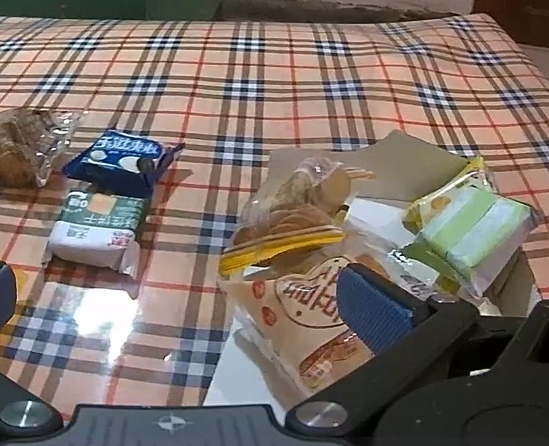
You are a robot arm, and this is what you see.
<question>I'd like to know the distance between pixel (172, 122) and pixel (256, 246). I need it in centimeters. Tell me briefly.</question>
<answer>~19.4 cm</answer>
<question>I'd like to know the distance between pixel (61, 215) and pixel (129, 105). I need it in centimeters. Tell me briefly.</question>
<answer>~17.9 cm</answer>
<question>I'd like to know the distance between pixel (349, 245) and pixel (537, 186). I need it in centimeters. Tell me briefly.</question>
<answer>~22.3 cm</answer>
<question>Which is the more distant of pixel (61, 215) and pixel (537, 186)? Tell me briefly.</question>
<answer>Looks like pixel (537, 186).</answer>
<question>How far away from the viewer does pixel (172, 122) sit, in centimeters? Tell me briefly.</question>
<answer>Maybe 43.2 cm.</answer>
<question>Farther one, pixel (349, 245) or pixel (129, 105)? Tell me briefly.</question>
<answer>Pixel (129, 105).</answer>
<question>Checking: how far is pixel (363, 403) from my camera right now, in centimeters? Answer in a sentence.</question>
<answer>I'd estimate 6.7 cm.</answer>
